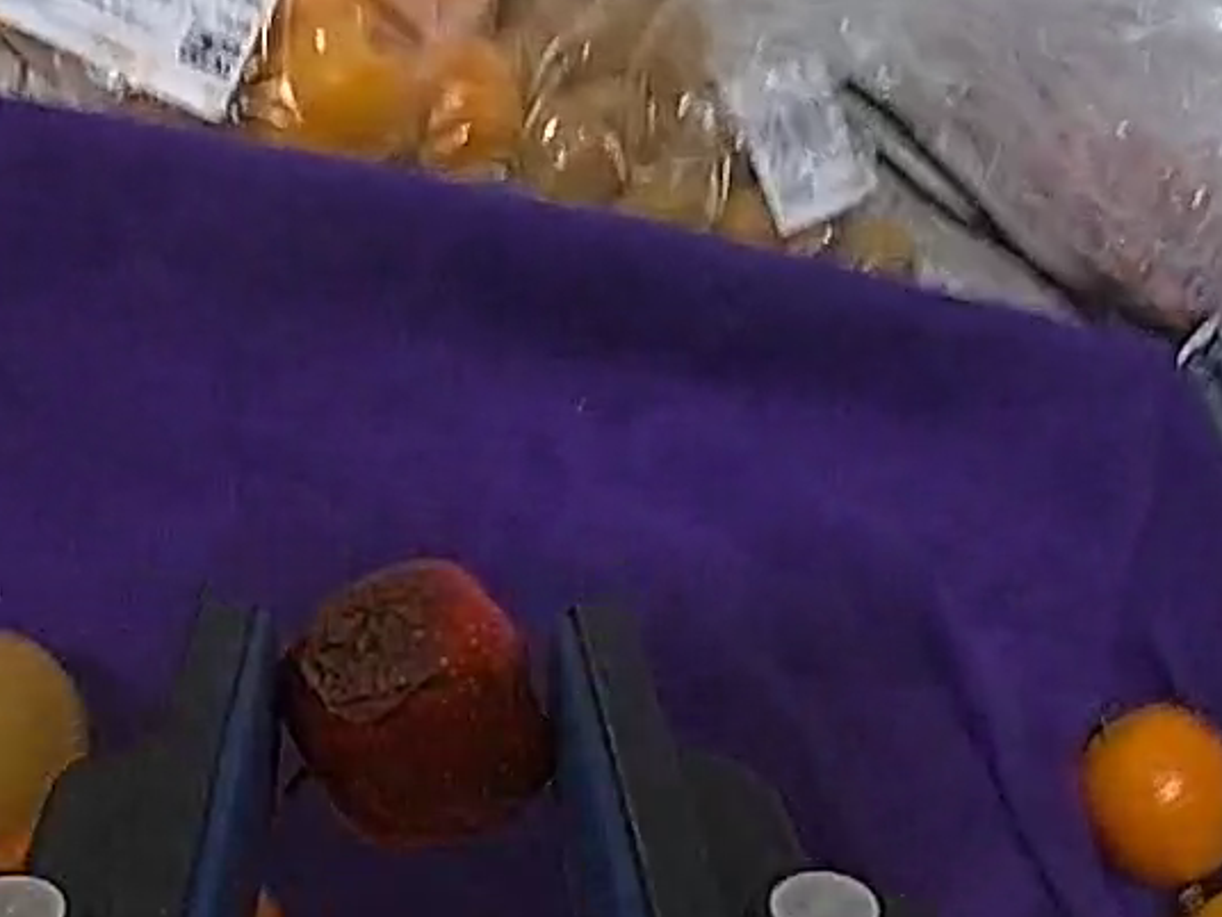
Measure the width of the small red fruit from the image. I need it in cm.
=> About 2.0 cm.
